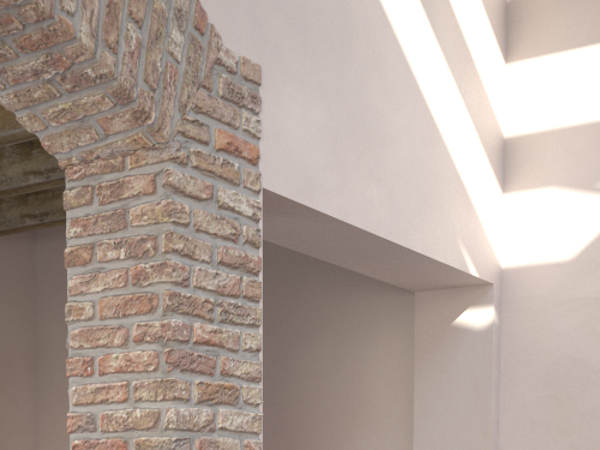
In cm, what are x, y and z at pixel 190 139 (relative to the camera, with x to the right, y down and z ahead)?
(-30, -22, 320)

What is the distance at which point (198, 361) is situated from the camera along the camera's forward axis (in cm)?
308

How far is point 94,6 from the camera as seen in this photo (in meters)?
2.94

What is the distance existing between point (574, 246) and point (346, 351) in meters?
1.19

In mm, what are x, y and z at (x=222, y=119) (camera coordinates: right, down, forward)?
(-218, -279, 3335)

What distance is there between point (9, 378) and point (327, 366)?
2.01 meters

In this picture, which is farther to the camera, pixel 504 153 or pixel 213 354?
pixel 504 153

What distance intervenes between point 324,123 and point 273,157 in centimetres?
35

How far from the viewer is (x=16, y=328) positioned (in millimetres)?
6427

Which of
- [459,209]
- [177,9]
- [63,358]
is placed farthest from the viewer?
[63,358]

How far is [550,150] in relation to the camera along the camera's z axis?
16.6ft

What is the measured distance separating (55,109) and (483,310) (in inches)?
95.4

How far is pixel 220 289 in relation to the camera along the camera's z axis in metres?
3.21

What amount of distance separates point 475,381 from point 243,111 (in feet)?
6.55

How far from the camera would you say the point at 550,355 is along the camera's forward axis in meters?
4.83

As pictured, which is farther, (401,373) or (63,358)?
(63,358)

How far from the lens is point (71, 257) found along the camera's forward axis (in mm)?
3250

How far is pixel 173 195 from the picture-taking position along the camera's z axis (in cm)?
310

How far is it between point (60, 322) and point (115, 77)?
372cm

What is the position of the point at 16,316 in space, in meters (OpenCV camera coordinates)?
(-1.63, 0.51, 6.44)

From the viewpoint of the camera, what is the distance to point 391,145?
424 cm

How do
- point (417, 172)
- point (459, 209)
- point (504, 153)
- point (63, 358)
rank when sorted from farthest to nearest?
point (63, 358), point (504, 153), point (459, 209), point (417, 172)

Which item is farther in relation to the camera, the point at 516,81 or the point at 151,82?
the point at 516,81
